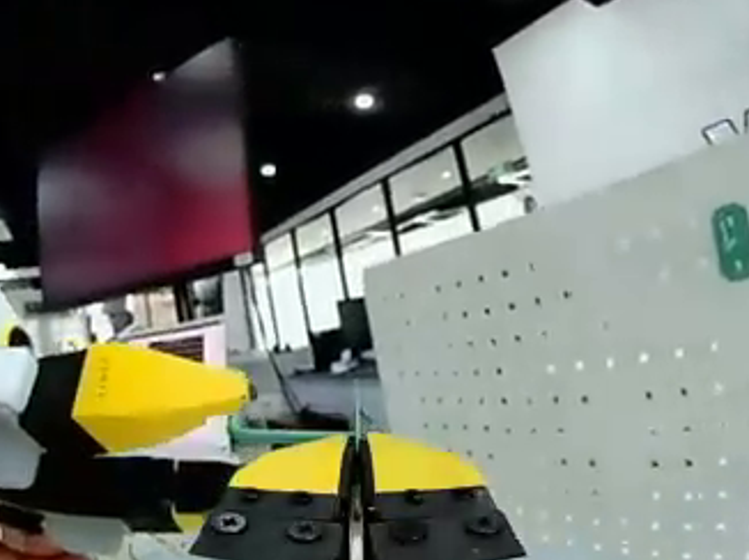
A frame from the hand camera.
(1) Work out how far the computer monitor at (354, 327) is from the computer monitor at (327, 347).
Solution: 21.6 centimeters
